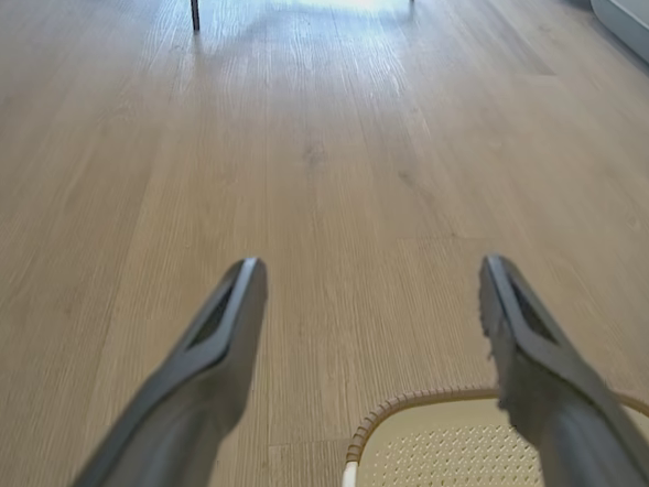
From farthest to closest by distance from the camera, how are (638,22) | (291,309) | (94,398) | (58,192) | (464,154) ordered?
(638,22)
(464,154)
(58,192)
(291,309)
(94,398)

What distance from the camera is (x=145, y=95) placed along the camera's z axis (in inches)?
42.62

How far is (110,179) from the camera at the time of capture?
89.3 cm

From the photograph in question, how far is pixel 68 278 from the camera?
744 millimetres

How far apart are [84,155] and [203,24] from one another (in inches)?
22.66

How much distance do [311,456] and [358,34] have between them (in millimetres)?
1098

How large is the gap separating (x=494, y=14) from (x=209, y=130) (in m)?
1.025

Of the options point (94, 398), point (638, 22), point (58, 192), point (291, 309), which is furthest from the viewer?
point (638, 22)

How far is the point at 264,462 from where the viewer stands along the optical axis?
0.575 m

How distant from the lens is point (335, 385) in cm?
63.9

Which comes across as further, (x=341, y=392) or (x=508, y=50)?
(x=508, y=50)

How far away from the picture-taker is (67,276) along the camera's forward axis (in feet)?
2.450

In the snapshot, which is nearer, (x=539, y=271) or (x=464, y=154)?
(x=539, y=271)

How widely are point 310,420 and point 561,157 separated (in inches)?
28.54

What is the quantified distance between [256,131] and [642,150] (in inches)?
31.16

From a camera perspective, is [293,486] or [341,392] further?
[341,392]

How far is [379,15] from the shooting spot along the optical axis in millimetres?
1466

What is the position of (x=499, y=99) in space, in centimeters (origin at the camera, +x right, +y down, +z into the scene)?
(39.3, -32.6, 116.5)

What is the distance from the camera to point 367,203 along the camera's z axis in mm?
877

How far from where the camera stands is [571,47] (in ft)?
4.635

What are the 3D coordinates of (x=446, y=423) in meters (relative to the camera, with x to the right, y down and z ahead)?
(0.107, 0.158, 0.475)

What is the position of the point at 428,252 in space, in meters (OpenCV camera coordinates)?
(0.155, 0.014, 0.802)

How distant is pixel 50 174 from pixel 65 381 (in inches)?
15.47
